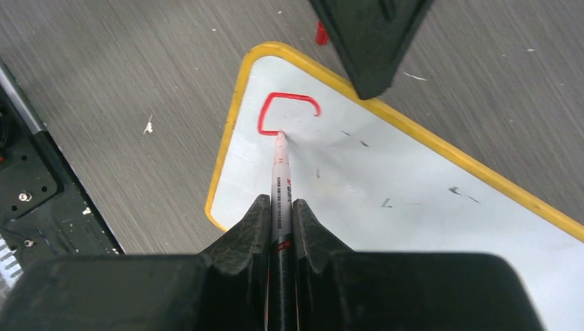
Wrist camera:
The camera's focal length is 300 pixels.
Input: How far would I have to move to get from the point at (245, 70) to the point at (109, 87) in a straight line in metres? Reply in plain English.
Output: Measured point to point, the point at (245, 70) and the point at (109, 87) are 0.244 m apart.
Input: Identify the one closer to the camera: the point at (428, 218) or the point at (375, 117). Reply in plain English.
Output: When the point at (428, 218) and the point at (375, 117) are compared by distance to the camera, the closer is the point at (375, 117).
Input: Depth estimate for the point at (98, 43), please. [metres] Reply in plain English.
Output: As far as I can tell, the point at (98, 43) is 0.323 m from the camera.
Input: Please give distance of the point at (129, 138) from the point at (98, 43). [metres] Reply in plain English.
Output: The distance from the point at (129, 138) to the point at (98, 43) is 0.109 m.
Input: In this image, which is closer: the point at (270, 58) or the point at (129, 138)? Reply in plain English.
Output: Depth-wise, of the point at (270, 58) and the point at (129, 138), the nearer is the point at (270, 58).
